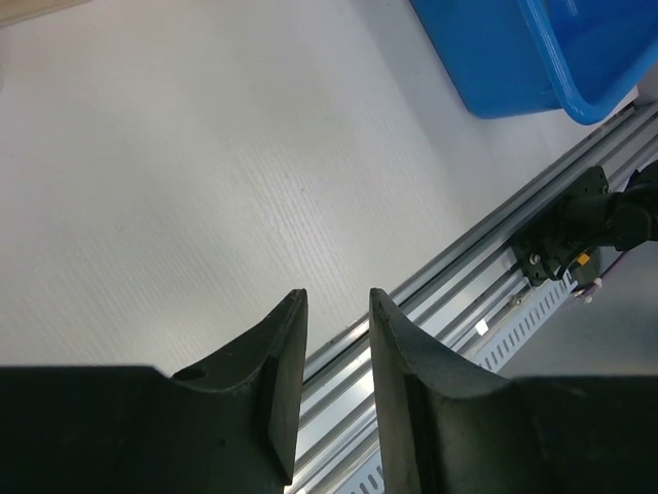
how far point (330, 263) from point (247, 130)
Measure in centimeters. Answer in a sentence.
That's roughly 13.3cm.
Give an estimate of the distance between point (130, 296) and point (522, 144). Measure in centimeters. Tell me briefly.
Roughly 44.9cm in a straight line.
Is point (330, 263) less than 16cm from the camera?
No.
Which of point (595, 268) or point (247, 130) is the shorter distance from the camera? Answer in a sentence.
It's point (247, 130).
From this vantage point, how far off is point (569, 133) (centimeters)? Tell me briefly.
52.3cm or so.
